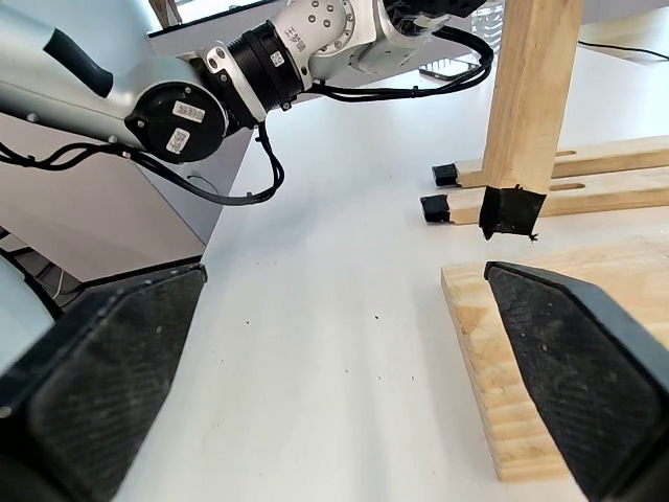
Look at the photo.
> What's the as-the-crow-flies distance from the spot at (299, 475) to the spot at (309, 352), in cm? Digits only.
8.3
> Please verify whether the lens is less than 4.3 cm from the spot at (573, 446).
No.
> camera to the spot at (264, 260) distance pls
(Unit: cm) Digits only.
35.5
